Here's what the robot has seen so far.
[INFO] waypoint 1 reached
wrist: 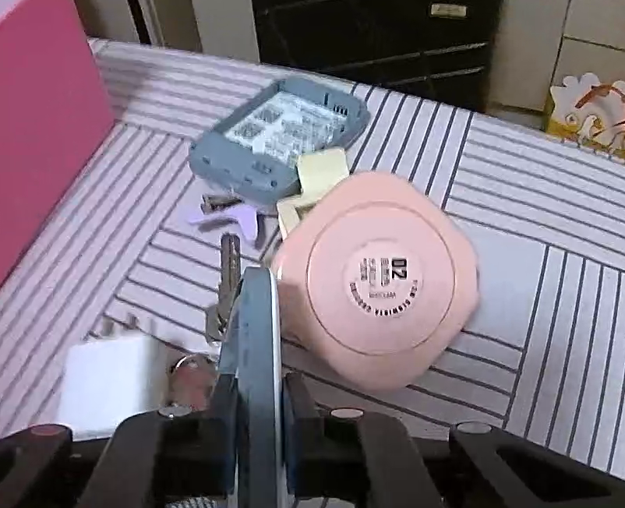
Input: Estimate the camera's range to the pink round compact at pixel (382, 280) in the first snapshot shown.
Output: 212 mm.
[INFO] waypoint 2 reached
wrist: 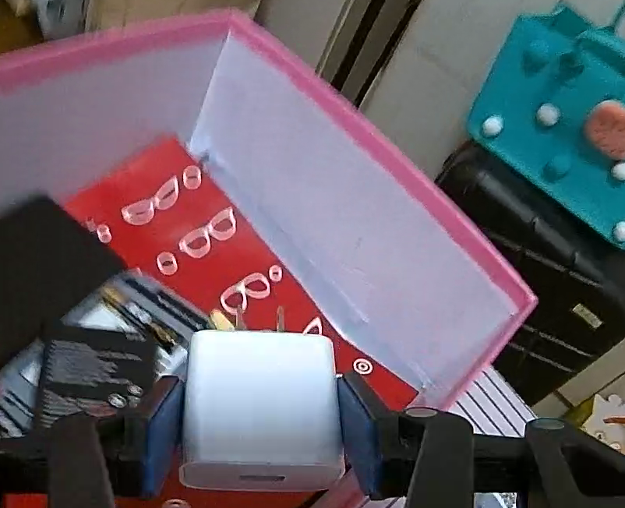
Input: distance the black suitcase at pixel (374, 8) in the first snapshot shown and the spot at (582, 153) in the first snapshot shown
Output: 518 mm.
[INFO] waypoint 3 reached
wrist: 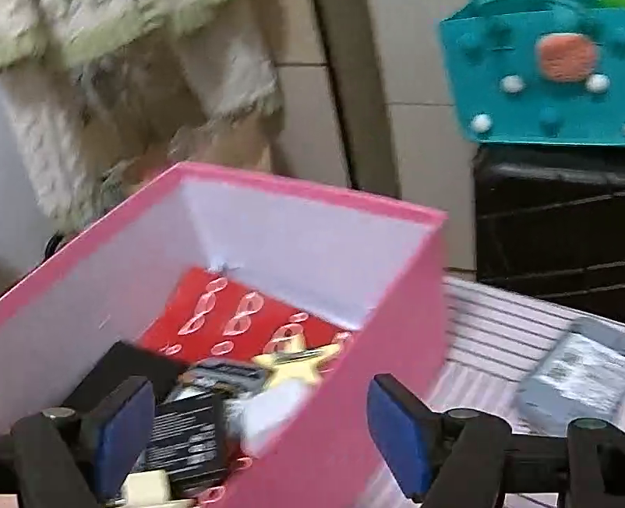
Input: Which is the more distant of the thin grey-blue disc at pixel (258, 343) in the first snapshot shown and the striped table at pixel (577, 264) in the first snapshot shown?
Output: The striped table.
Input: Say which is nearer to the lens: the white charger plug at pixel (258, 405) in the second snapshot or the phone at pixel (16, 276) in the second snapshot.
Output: The white charger plug.
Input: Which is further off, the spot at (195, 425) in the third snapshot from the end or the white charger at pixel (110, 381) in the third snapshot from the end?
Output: The white charger at pixel (110, 381) in the third snapshot from the end.
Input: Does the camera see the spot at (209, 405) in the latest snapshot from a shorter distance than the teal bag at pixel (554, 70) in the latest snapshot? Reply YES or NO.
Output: YES.
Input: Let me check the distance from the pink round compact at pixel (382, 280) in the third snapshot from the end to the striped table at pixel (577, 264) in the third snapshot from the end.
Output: 116 mm.
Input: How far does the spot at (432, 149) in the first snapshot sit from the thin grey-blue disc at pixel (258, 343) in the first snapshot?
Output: 212 mm.
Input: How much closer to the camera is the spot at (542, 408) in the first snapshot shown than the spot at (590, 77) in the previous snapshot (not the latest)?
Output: 413 mm.
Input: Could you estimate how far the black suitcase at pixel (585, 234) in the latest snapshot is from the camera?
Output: 785 mm.
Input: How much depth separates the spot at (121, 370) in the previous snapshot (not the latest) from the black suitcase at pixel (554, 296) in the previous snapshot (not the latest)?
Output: 535 mm.
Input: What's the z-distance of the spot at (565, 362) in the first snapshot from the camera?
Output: 235 mm.
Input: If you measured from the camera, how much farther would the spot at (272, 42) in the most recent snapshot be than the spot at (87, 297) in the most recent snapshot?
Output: 864 mm.
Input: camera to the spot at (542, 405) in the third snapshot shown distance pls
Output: 292 mm.
